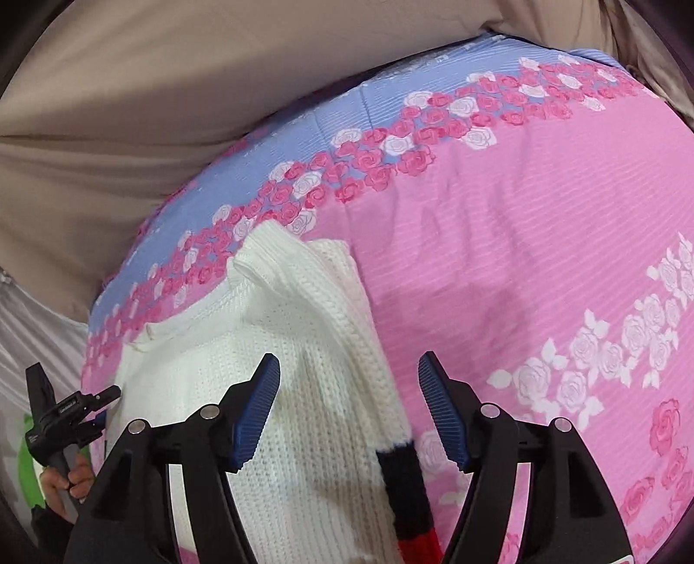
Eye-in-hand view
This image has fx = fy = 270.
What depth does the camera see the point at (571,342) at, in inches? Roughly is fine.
About 5 in from the camera.
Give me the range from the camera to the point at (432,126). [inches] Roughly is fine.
The point at (432,126) sits about 10 in away.
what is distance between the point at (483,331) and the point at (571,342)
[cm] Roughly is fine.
They're about 6 cm apart.
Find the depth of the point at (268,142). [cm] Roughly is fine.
About 39 cm.
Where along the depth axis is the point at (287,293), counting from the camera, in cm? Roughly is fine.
It's about 18 cm away.
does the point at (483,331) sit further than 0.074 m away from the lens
yes
